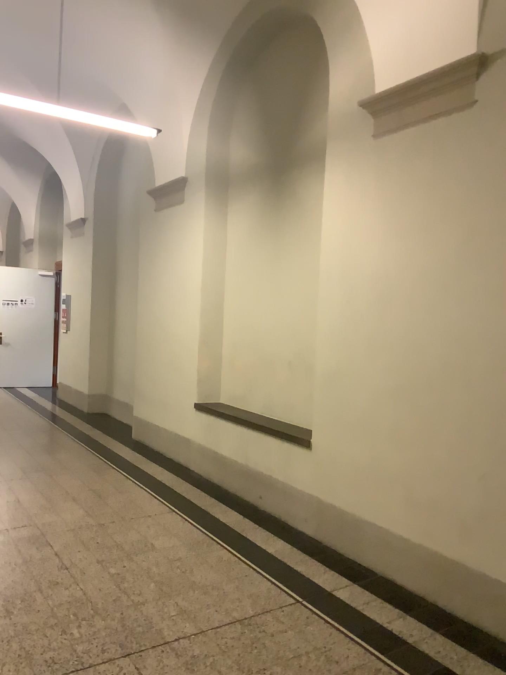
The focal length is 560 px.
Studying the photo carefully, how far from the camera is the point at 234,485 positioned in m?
4.98

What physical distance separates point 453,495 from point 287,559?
3.91 ft

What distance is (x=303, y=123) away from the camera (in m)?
4.73

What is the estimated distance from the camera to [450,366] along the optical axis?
3156mm

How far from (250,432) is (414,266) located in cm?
218

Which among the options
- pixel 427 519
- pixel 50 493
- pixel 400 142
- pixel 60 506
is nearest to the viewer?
pixel 427 519

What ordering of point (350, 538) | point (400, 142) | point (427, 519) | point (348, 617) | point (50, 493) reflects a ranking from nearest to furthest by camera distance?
point (348, 617) < point (427, 519) < point (400, 142) < point (350, 538) < point (50, 493)

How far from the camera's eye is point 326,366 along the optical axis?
13.2ft

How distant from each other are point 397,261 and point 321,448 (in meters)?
1.47

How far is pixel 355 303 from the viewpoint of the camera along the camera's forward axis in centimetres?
381

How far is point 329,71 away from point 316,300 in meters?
1.67

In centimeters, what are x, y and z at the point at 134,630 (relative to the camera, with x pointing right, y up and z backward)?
(-59, -149, -278)

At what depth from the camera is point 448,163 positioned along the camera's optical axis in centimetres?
319

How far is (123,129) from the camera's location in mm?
4273

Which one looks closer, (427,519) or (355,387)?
(427,519)

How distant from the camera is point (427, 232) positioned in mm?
3307

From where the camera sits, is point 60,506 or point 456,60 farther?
point 60,506

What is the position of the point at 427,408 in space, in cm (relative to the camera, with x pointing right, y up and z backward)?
(103, -46, -328)

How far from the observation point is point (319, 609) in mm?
3062

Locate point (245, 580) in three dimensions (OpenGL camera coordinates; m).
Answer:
(-0.04, -1.50, -3.35)

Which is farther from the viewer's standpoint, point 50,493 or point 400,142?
point 50,493

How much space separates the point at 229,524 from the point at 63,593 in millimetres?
1410

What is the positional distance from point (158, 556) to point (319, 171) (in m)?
3.16
